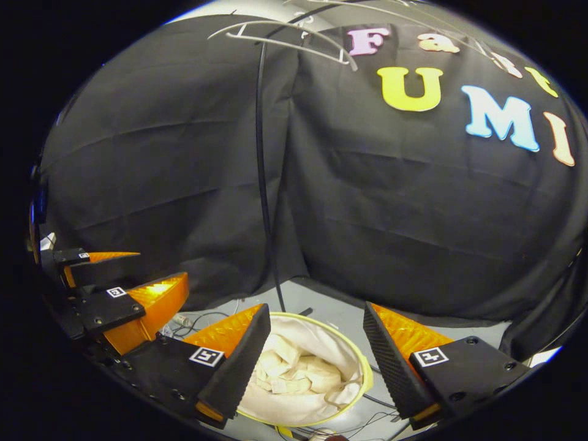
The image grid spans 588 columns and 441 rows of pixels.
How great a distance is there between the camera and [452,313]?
2.055 feet

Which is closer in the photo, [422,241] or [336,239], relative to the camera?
[422,241]

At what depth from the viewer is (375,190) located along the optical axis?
0.783 metres

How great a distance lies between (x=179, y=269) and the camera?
79.8 cm

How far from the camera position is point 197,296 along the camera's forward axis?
85.3 centimetres

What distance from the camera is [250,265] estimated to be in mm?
1028

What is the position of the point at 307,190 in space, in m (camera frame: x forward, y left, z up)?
(0.969, -0.067, 0.169)

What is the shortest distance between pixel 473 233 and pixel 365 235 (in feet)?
1.627

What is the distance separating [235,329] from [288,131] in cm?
106.0

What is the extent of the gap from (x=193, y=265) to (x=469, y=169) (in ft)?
4.260

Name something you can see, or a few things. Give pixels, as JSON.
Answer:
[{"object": "round laundry hamper", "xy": [367, 376]}, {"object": "thin black pole", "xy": [262, 177]}, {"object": "cream clothes", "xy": [295, 373]}]

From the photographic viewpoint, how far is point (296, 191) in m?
1.006

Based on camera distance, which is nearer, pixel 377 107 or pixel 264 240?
pixel 377 107

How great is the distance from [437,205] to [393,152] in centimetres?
30.9

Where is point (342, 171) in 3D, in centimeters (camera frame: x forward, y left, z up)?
(85.3, -21.9, 25.9)

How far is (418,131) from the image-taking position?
1.973 feet

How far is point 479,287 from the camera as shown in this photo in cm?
52.4
